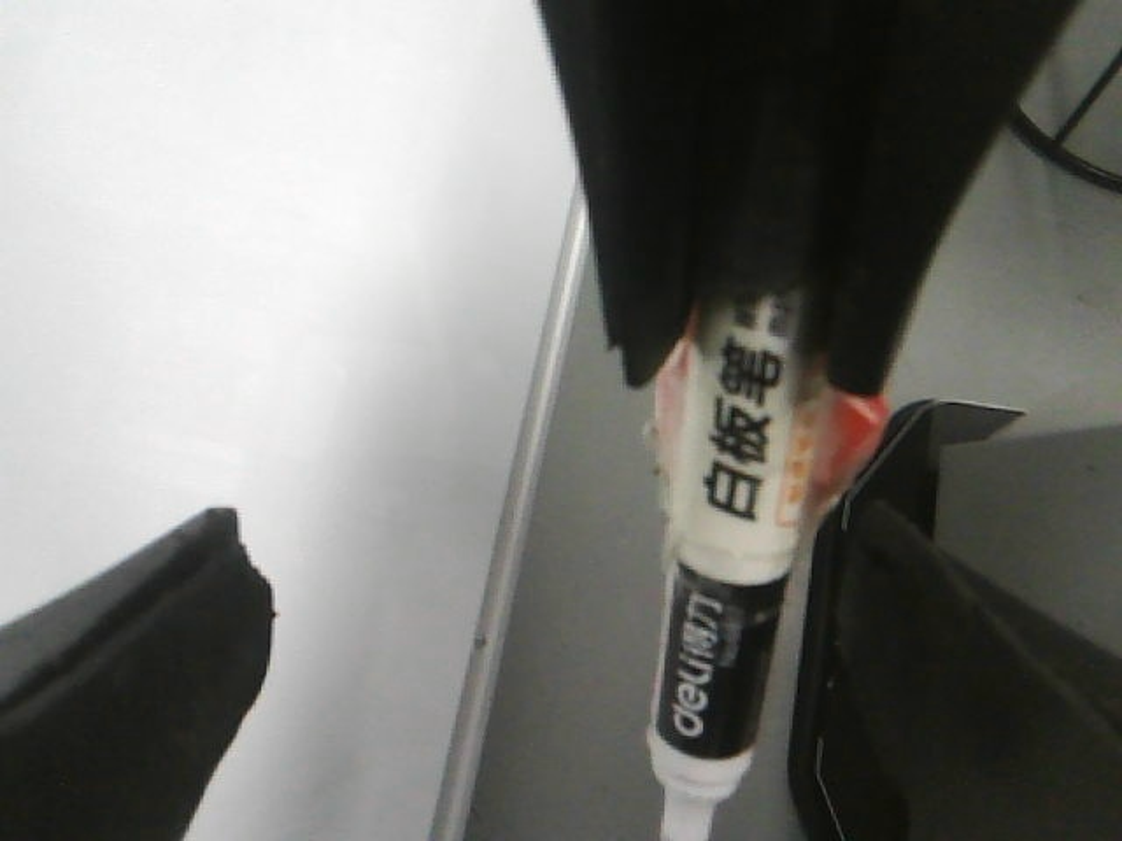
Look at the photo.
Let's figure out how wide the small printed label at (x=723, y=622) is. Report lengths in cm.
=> About 1.3 cm.
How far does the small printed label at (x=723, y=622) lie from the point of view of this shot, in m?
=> About 0.103 m.
